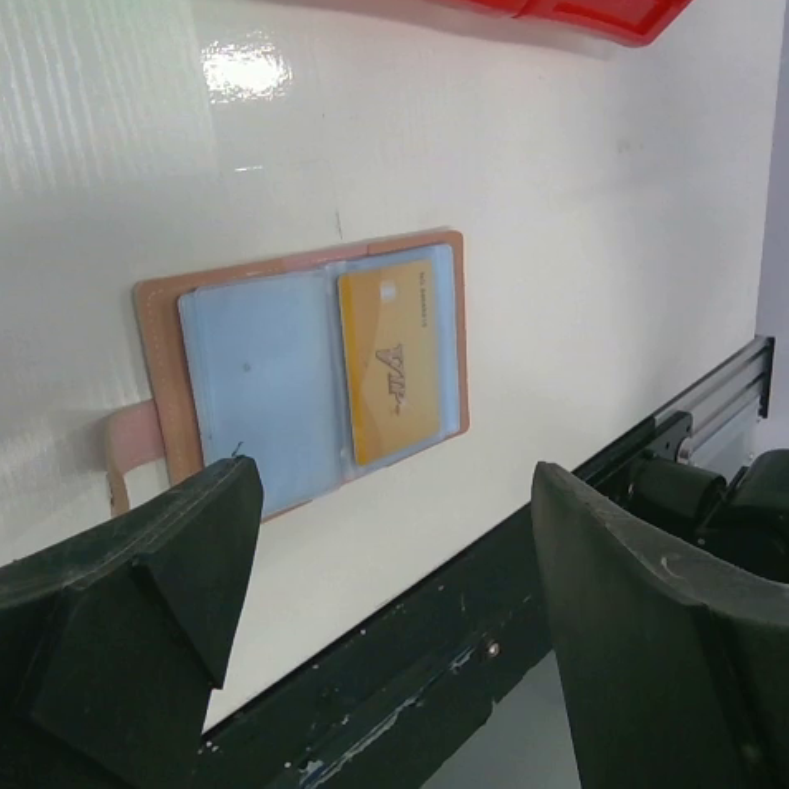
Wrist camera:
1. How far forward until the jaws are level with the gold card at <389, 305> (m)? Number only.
0.128
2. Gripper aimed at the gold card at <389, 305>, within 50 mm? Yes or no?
No
